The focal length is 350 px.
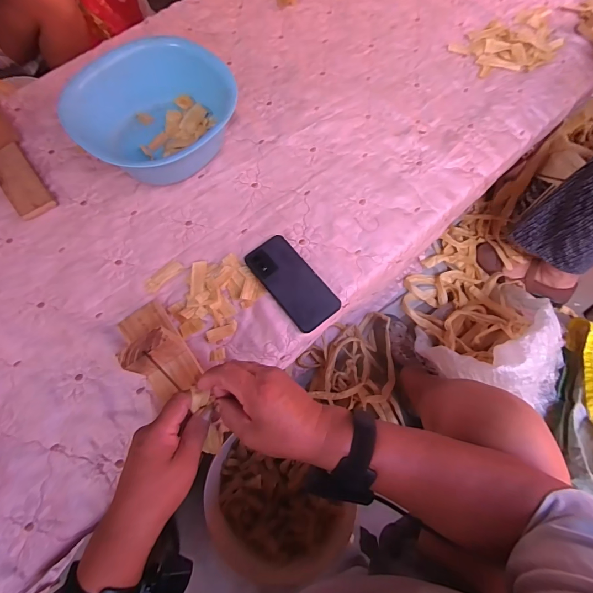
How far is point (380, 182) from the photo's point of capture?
642 millimetres

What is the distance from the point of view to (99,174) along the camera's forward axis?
0.64 m

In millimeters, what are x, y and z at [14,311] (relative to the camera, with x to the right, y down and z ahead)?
(-463, 24, 568)

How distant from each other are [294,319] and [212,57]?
46.7 cm

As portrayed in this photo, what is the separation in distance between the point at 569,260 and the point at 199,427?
32.77 inches

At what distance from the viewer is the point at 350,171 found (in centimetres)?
65.1

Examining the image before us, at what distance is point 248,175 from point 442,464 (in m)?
0.55

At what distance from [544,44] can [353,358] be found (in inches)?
31.24

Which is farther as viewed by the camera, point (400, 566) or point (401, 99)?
point (401, 99)

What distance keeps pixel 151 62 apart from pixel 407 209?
0.54 m

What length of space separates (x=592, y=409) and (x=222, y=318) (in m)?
0.67

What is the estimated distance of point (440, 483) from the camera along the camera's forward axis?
0.32 m

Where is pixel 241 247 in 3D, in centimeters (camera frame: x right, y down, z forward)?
(-9.5, -8.3, 59.6)

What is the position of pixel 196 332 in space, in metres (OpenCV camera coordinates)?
(-0.155, 0.055, 0.545)

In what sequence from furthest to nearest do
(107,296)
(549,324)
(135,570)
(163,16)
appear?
(163,16), (549,324), (107,296), (135,570)

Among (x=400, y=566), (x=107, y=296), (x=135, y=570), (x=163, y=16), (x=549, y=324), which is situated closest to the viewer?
(x=135, y=570)

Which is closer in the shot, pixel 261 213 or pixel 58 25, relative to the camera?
pixel 261 213

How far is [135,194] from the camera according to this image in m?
0.63

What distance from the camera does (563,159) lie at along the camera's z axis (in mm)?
824

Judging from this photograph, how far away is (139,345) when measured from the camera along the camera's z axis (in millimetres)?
441

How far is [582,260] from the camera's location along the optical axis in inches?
29.74

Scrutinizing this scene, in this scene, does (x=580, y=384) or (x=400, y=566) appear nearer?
(x=400, y=566)

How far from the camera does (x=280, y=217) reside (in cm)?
61.2
